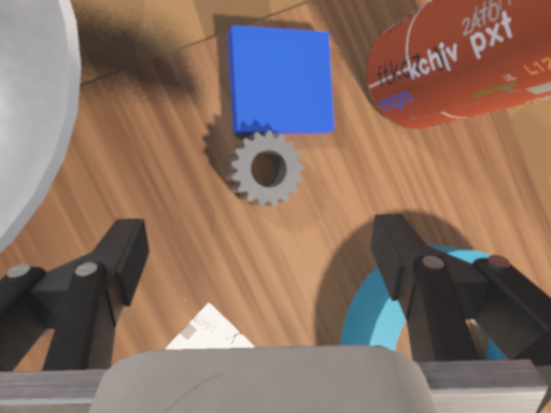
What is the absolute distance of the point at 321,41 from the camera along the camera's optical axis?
0.186 meters

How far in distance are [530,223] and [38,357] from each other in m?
0.252

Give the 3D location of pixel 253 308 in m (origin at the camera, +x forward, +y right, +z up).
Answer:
(0.188, -0.010, -0.045)

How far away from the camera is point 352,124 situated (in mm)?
202

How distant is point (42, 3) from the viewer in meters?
0.127

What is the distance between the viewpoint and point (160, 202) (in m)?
0.174

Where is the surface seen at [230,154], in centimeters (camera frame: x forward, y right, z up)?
(17.6, -1.9, 2.2)

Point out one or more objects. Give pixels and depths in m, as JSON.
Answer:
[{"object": "gear", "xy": [280, 162], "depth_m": 0.180}, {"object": "can", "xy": [528, 22], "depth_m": 0.119}, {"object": "tile", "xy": [280, 81], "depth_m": 0.180}]

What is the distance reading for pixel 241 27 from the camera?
174mm

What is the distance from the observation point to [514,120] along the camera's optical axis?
23.6 centimetres

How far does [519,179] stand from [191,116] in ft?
0.604

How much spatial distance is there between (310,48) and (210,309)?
0.123 metres

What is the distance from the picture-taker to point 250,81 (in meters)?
0.176

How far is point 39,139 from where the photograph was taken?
134 millimetres
